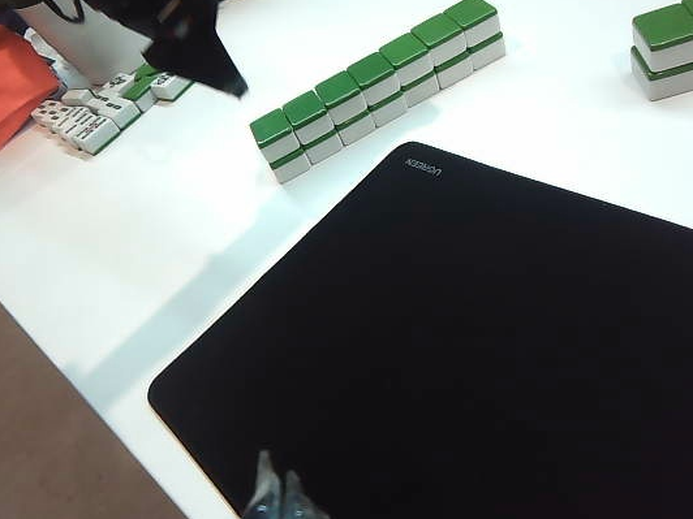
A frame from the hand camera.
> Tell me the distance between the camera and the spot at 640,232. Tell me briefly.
Estimated at 0.354 m.
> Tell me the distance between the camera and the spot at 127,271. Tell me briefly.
Estimated at 0.527 m.
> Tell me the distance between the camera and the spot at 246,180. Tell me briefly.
Estimated at 0.552 m.
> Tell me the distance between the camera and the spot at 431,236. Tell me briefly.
Estimated at 0.413 m.
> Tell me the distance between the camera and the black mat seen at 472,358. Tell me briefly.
Estimated at 0.340 m.
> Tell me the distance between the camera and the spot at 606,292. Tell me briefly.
Estimated at 0.337 m.
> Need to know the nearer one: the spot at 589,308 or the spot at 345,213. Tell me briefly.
The spot at 589,308, I think.
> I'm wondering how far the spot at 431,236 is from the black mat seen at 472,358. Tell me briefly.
About 0.104 m, straight-line.
